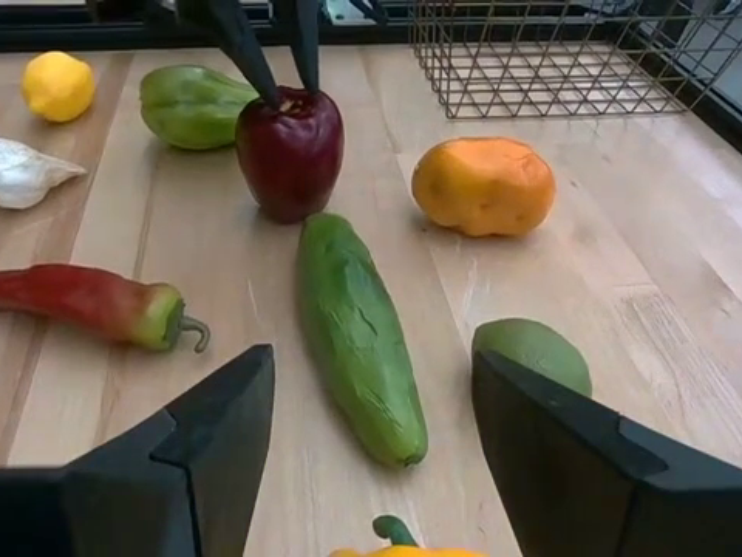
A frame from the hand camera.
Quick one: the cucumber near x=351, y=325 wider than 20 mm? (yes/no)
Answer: yes
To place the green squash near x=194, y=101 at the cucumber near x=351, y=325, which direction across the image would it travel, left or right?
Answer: right
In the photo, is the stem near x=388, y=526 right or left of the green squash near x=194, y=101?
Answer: right
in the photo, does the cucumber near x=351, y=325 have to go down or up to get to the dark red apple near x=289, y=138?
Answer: up
